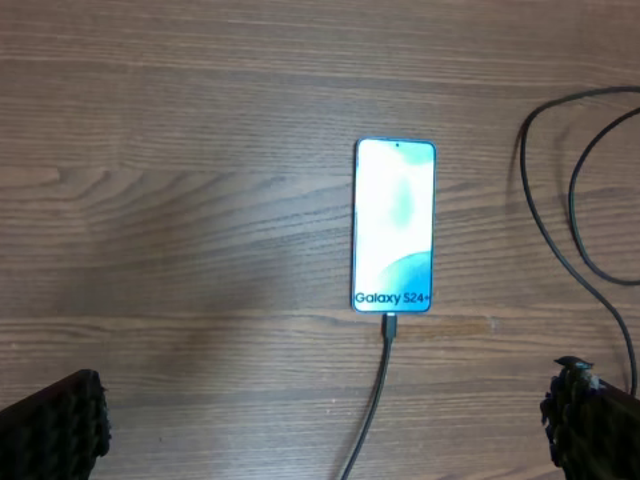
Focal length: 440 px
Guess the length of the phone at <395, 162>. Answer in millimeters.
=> About 156 millimeters
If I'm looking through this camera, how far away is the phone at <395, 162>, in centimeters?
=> About 39.4 centimeters
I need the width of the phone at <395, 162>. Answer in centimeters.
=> About 7.4 centimeters
